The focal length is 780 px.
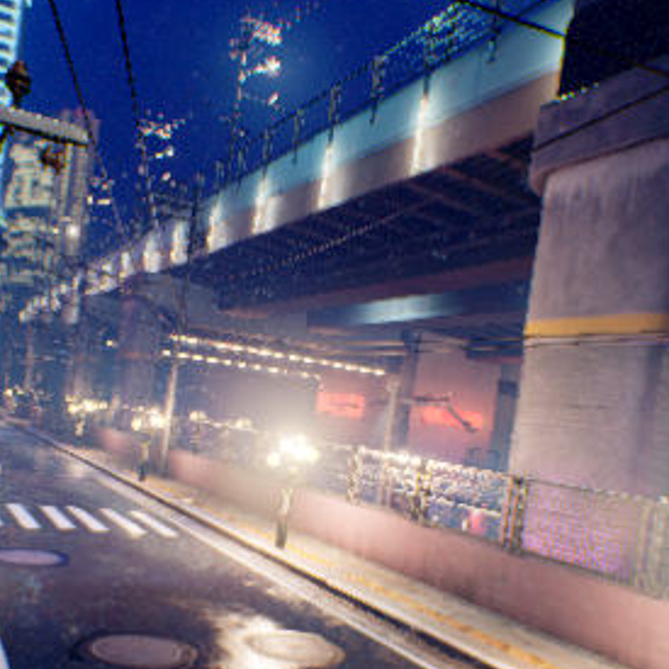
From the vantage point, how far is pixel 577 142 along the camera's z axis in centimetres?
1498

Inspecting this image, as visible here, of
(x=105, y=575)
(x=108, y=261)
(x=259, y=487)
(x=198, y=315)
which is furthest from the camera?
(x=108, y=261)

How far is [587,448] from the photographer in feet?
44.0

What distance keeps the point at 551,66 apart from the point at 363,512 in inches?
391

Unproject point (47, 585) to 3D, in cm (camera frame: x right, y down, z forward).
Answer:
(-426, 373, 1082)

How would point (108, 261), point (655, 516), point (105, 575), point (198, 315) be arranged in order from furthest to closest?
point (108, 261) > point (198, 315) > point (105, 575) > point (655, 516)

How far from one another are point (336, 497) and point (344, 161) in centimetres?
1165

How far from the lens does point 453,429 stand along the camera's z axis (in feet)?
162

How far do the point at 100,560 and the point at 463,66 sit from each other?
14.3 meters

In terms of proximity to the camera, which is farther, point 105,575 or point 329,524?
point 329,524

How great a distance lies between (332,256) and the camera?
1215 inches

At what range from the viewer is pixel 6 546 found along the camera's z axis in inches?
515

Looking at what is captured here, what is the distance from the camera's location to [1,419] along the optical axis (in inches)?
2218

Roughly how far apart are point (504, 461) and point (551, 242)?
42.2 m

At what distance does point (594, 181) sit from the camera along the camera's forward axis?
14526mm

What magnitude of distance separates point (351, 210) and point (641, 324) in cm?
1355

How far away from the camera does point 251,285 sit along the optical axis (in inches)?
1516

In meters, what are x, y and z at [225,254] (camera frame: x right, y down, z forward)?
(-4.86, -3.21, 34.32)

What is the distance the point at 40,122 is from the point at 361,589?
32.7 feet

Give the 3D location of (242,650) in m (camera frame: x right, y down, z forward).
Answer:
(-1.15, 3.91, 9.04)

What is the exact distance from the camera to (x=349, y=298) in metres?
32.1

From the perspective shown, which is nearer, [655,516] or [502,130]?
[655,516]

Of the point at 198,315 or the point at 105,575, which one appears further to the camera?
the point at 198,315
